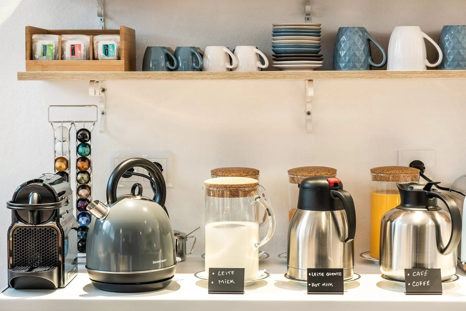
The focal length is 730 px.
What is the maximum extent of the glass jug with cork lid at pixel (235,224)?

0.21 meters.

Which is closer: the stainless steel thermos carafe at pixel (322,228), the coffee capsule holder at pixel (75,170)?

The stainless steel thermos carafe.

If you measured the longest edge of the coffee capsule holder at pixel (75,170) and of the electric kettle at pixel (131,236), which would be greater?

The coffee capsule holder.

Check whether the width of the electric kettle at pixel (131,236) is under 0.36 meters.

Yes.

